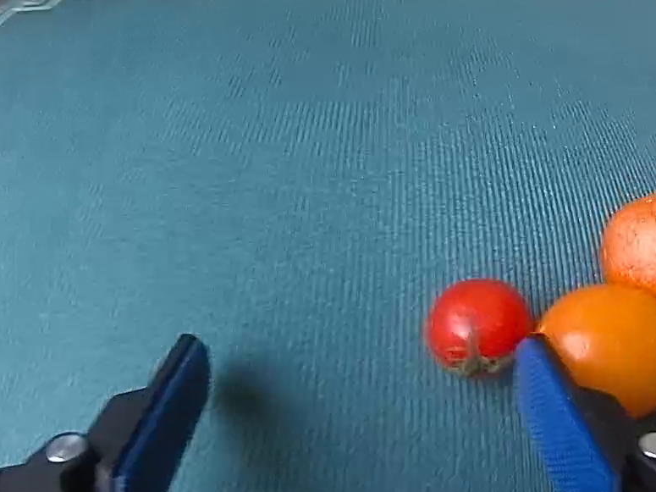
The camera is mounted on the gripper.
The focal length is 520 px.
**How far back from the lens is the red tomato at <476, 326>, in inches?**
4.8 inches, roughly.

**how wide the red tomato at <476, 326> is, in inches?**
Best guess: 1.1 inches.

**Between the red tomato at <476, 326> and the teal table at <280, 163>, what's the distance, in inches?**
About 3.7 inches, straight-line.

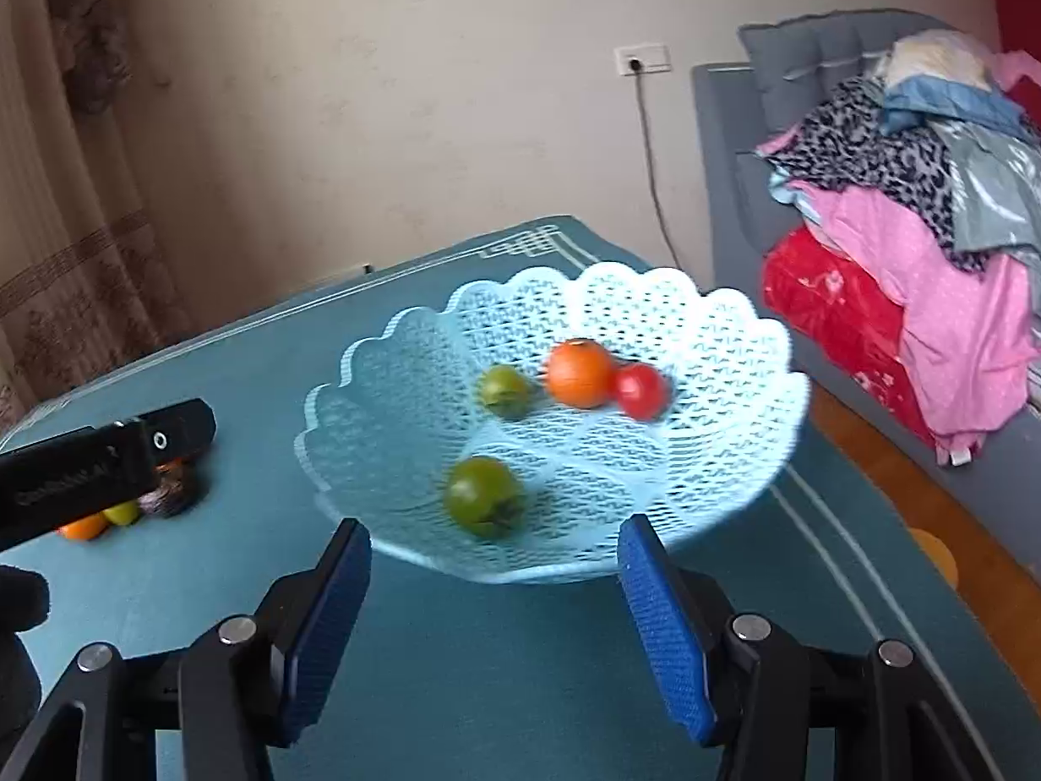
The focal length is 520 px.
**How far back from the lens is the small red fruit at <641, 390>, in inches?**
9.7 inches, roughly.

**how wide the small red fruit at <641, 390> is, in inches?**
Best guess: 1.1 inches.

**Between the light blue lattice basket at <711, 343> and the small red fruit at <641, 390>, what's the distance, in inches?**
About 1.8 inches, straight-line.

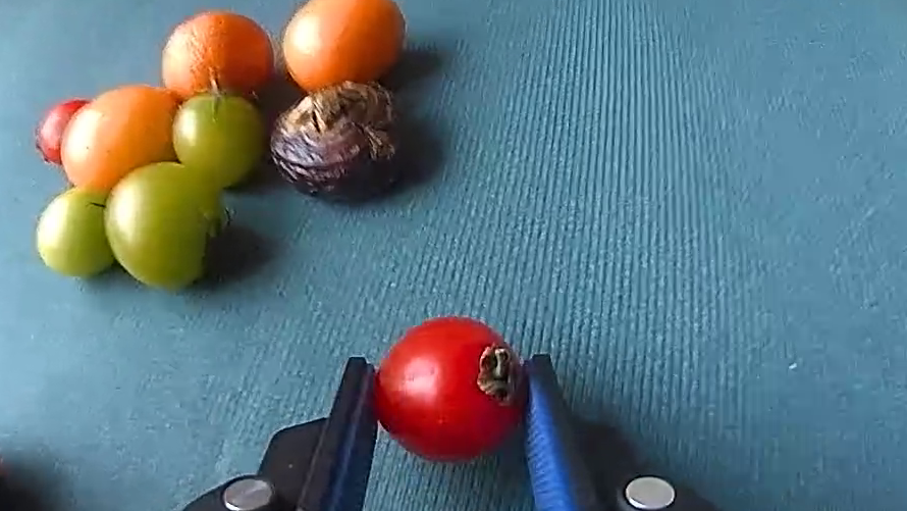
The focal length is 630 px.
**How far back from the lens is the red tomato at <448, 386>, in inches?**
4.2 inches, roughly.

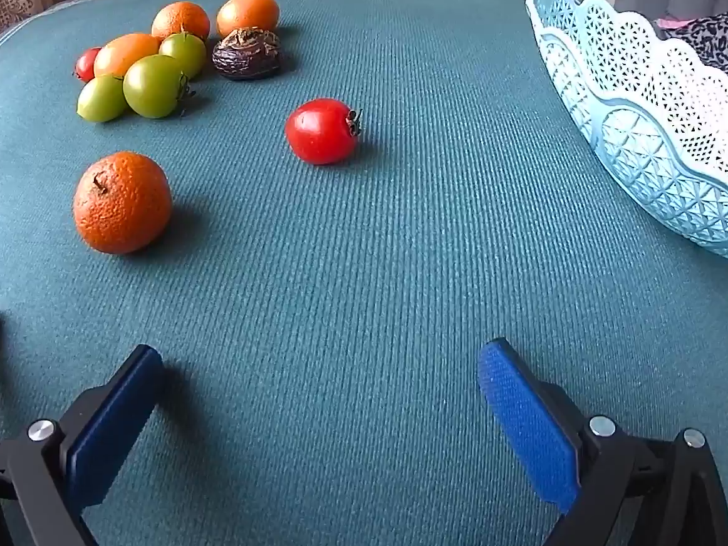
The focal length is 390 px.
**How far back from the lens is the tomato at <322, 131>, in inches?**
5.4 inches, roughly.

